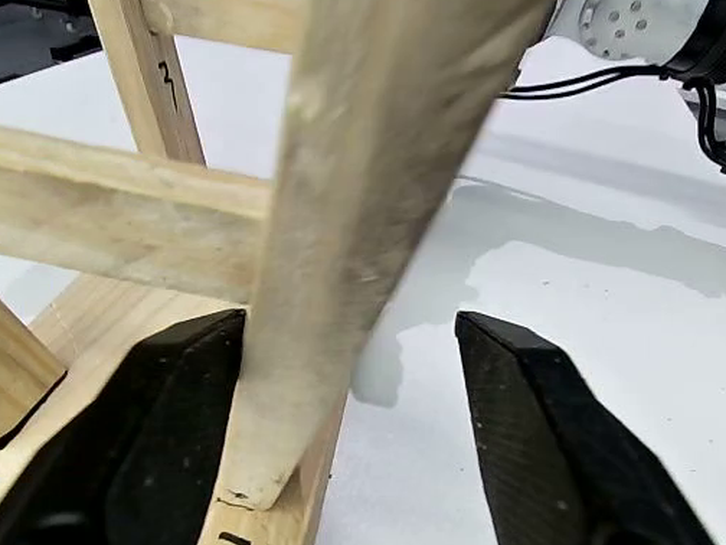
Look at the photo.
depth separation point <2, 463> to point <74, 289>:
6.3 centimeters
depth separation point <114, 309> to point <725, 229>:
18.0 centimeters
depth separation point <480, 333> to point <239, 542>:
5.3 centimeters
distance point <239, 542> to point <725, 229>:
46.1 centimeters
point <333, 267> z distance from camera:
6.8 centimeters
Euclidean point <2, 463>–point <74, 289>:
8.9 centimeters
spatial distance point <480, 333> to point <333, 267>:
3.7 centimeters
